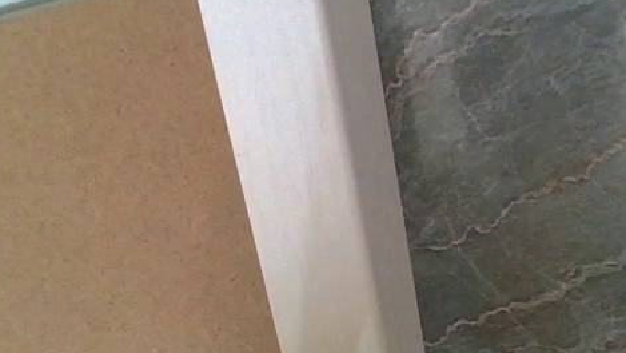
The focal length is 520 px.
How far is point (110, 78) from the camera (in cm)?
10.5
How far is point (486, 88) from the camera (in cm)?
9.1
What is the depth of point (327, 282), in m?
0.088
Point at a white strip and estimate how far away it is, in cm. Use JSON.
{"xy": [284, 6], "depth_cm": 7.8}
